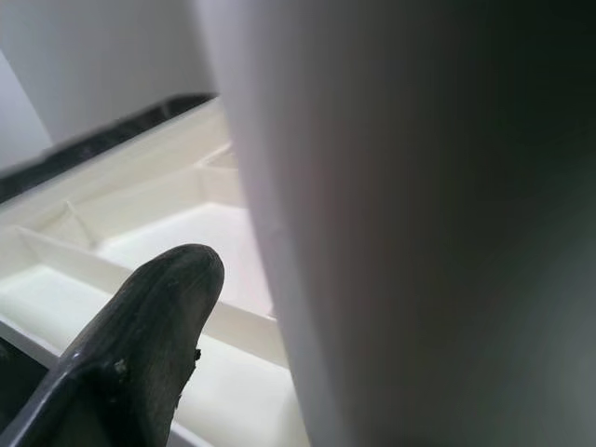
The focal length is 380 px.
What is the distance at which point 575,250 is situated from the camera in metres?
0.106

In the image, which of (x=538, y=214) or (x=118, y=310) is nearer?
(x=118, y=310)

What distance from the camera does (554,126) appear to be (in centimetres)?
10.0

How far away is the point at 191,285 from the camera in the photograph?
7.9cm

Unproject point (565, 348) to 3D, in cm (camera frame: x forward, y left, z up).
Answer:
(11.0, -7.8, -3.8)

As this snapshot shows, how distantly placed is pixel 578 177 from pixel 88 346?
122 millimetres

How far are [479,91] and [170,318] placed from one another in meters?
0.099

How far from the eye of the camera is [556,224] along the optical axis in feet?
0.346

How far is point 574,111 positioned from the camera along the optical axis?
9.7cm

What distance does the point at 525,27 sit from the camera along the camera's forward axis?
9.8cm

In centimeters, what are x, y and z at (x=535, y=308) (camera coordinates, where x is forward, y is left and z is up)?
(11.1, -6.9, -2.7)

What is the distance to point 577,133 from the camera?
0.323 feet

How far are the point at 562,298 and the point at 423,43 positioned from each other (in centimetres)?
8.5

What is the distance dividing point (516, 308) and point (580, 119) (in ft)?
0.181

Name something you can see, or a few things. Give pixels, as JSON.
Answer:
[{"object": "leg", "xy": [420, 233]}]

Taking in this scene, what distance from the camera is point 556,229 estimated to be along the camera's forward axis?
106mm
